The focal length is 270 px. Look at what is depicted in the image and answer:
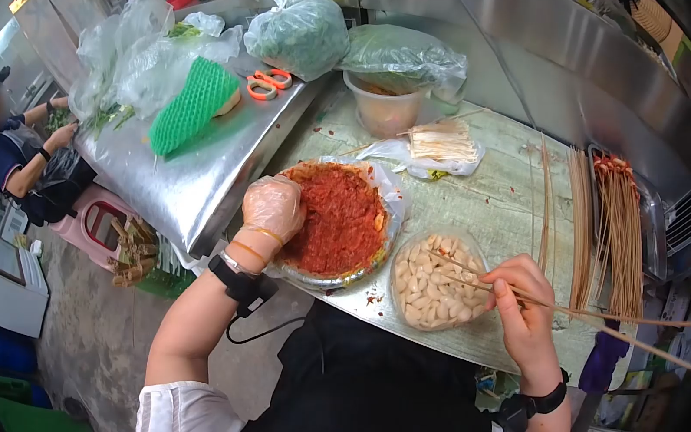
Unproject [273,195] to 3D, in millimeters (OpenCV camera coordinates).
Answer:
(-98, -27, 355)

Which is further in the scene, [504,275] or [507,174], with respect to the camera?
[507,174]

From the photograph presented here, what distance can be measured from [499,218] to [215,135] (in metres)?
0.55

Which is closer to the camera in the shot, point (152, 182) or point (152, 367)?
point (152, 367)

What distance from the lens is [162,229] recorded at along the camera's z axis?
0.37m

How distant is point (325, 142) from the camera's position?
0.55 m

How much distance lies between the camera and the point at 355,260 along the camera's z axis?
1.392ft

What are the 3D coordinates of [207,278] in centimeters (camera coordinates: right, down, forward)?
(-16.8, 8.0, 29.4)

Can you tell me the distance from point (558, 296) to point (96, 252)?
65.37 inches

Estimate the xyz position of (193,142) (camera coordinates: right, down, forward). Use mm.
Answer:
(-283, -136, 429)

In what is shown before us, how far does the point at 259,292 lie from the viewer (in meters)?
0.35

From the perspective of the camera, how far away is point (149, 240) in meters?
0.81

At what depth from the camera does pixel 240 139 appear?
42.3cm

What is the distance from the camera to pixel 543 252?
407 mm

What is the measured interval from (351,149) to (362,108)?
0.288 ft

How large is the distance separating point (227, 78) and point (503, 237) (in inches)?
22.29

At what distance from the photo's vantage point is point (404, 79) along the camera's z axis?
39.4 centimetres

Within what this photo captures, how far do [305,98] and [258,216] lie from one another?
0.29 m

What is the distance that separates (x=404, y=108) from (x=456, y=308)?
0.35 meters

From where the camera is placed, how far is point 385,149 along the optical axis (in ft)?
1.68

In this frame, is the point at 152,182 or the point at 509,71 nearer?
the point at 152,182

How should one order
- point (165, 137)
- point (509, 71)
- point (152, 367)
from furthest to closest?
1. point (509, 71)
2. point (165, 137)
3. point (152, 367)

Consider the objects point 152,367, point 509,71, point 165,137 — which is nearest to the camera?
point 152,367
